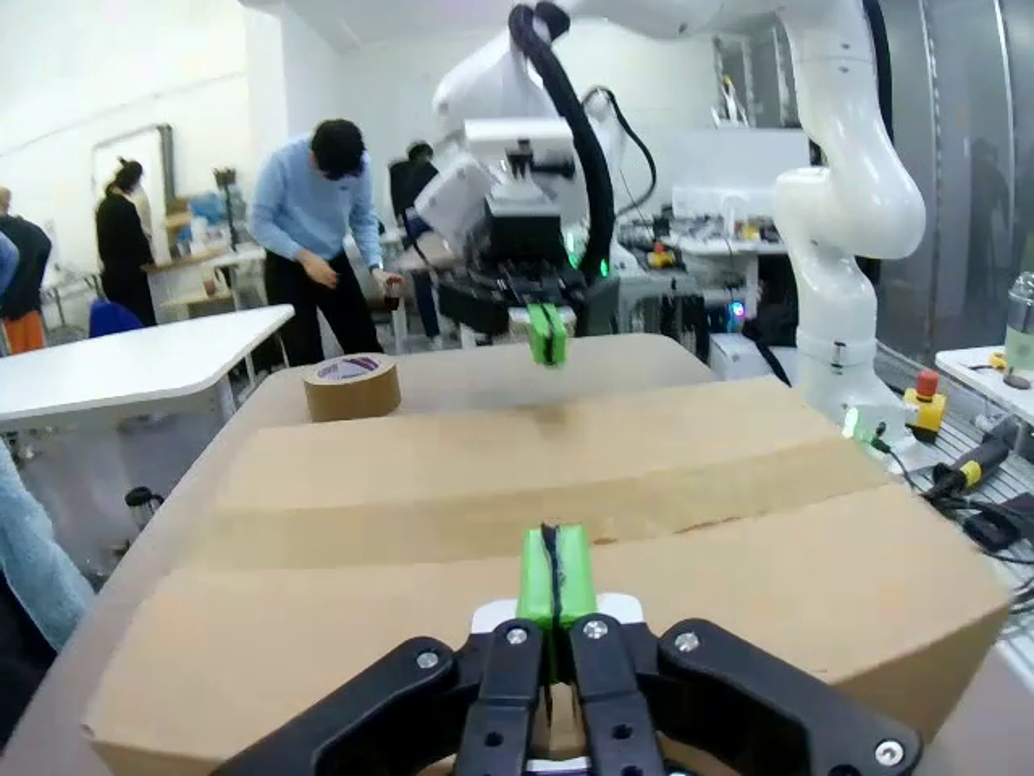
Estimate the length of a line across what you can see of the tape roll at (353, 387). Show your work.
True size ≈ 10.7 cm
Opposite edges: (305, 392), (398, 382)
Size in the image = √((398 − 305)² + (392 − 382)²) = 94 px
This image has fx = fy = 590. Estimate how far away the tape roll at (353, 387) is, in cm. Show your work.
Depth = focal length × true size ÷ size in the image = 590 × 10.7 ÷ 94 = 67.2 cm
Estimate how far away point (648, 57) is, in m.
4.365
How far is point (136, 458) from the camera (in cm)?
268.5
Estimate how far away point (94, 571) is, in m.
1.104
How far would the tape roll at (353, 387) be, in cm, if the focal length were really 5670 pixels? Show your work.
Depth = focal length × true size ÷ size in the image = 5670 × 10.7 ÷ 94 = 645.4 cm
